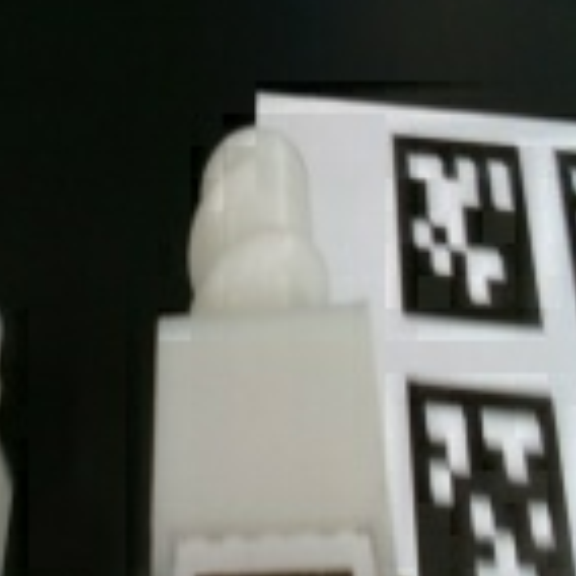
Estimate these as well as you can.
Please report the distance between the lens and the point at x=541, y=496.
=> about 0.207 m
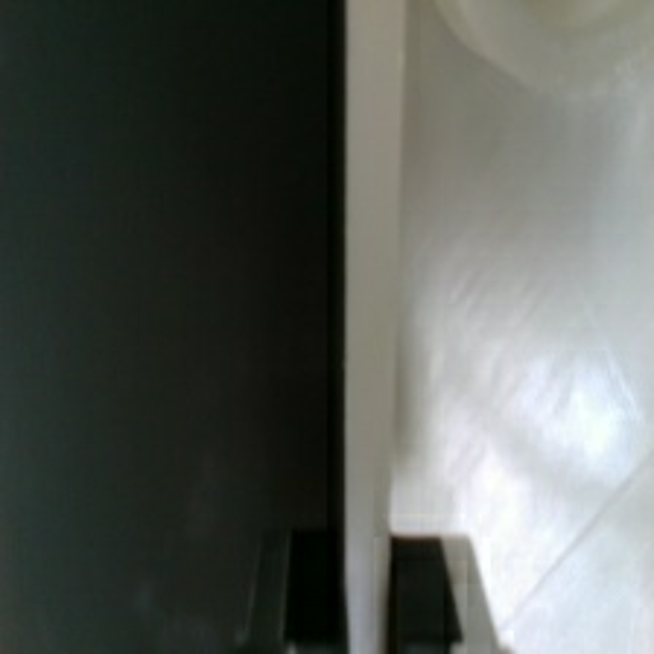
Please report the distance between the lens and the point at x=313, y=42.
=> about 0.100 m
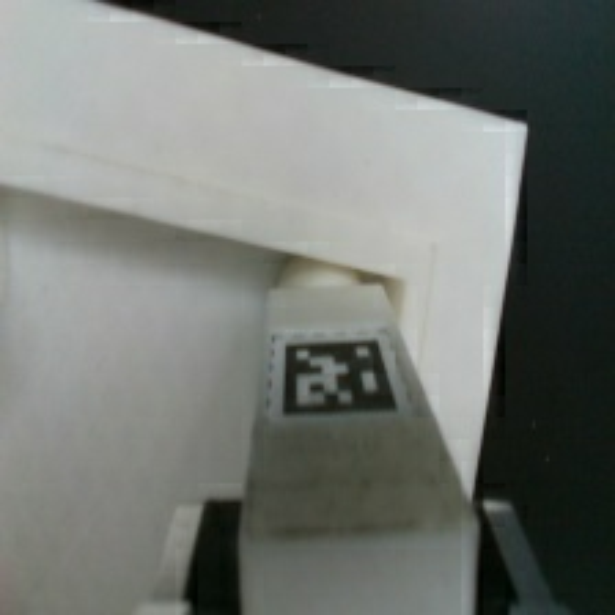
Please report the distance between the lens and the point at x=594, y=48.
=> about 0.143 m
